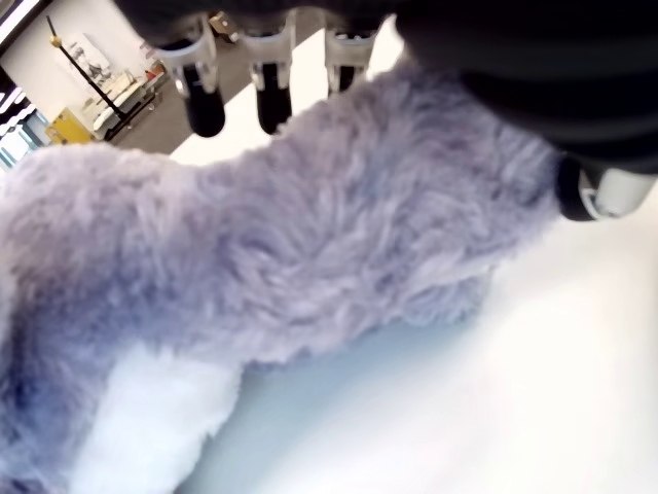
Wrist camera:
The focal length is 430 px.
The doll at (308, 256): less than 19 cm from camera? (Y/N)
Y
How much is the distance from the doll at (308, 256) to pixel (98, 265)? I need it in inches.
2.3 in
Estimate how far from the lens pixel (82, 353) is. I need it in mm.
103 mm
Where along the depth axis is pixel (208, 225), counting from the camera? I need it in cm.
10.4 cm
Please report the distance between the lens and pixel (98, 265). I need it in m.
0.103 m
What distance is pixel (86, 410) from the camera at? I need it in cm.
10.2 cm
